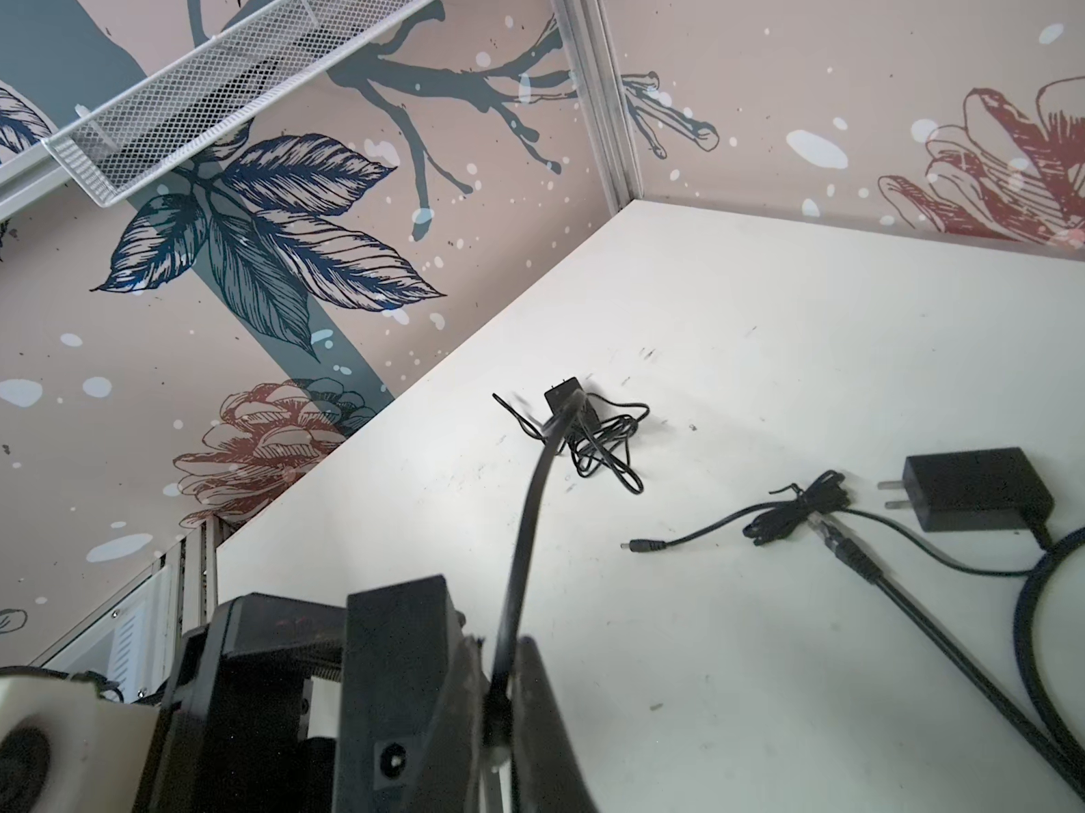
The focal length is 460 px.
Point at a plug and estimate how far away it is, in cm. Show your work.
Pixel: (980, 490)
Edges: (961, 530), (972, 451)
Apparent size = sqrt((972 - 961)^2 + (530 - 451)^2) = 80 px
Actual size ≈ 4.1 cm
Depth = focal length * actual size / apparent size = 460 * 4.1 / 80 = 23.6 cm
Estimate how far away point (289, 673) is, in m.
0.17
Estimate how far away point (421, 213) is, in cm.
59.5
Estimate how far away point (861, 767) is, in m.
0.22
